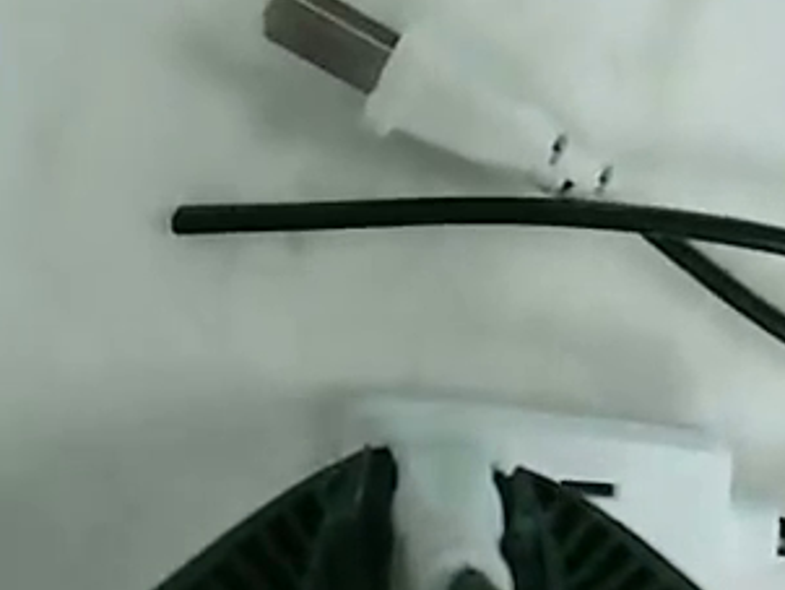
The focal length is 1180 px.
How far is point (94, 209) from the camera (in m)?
0.17
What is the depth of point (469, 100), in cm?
16.9
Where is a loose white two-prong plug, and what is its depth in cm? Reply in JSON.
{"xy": [437, 92], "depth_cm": 16.8}
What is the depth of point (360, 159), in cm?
17.1
